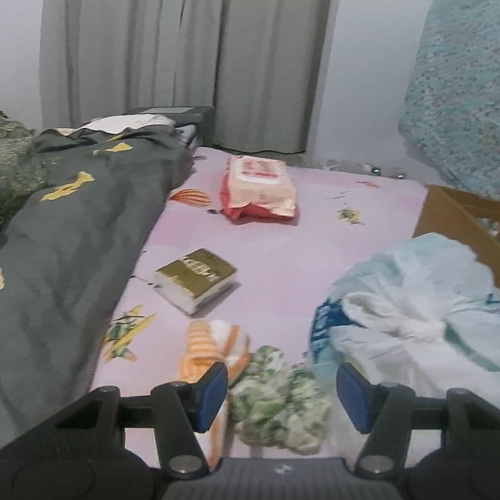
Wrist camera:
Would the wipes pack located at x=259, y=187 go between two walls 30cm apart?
Yes
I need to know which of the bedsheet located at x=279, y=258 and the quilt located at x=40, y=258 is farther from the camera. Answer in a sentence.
From the camera's viewpoint, the farther of the bedsheet located at x=279, y=258 and the quilt located at x=40, y=258 is the bedsheet.
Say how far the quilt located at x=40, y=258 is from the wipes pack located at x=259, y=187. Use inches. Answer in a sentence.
A string stretched from the quilt located at x=40, y=258 to the wipes pack located at x=259, y=187 would measure 12.7in.
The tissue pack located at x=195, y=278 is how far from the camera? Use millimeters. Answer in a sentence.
The distance between the lens and the tissue pack located at x=195, y=278 is 314mm.
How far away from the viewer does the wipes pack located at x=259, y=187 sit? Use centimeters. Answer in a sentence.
The distance from the camera to the wipes pack located at x=259, y=187 is 46.9cm.
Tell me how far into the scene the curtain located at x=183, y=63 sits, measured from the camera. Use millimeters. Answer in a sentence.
From the lens, the curtain located at x=183, y=63 is about 1895mm away.
